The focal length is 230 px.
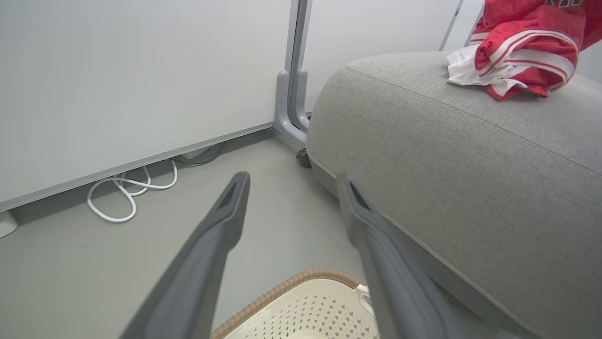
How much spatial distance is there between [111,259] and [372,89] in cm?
56.5

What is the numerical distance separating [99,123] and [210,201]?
27.1 cm

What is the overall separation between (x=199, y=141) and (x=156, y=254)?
289 millimetres

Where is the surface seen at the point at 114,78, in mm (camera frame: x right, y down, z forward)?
(-344, -155, 412)

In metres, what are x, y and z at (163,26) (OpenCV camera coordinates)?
(-0.258, -0.257, 0.420)

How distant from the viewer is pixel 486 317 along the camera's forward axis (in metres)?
0.349

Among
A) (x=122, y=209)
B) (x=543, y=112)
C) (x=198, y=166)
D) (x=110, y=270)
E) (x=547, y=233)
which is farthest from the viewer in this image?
(x=198, y=166)

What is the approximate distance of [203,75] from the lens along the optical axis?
0.520 meters

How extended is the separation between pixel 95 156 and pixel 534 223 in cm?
72.6

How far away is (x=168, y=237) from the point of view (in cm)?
46.5

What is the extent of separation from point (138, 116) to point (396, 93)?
0.505 meters

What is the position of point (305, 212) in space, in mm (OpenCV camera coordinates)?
(13, 123, 563)

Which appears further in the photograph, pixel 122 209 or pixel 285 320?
pixel 122 209

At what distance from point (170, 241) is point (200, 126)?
0.281 m

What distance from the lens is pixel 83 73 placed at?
37.6 centimetres

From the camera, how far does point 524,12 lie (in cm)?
31.4

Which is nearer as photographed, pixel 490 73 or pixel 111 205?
pixel 490 73

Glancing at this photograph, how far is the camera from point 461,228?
322 millimetres

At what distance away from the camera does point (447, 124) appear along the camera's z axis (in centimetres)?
31.6

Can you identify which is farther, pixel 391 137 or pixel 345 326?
pixel 391 137

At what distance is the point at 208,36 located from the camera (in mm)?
483

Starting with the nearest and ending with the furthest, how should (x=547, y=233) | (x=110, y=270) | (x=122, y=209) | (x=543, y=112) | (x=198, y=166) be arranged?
(x=547, y=233), (x=543, y=112), (x=110, y=270), (x=122, y=209), (x=198, y=166)

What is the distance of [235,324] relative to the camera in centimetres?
23.2
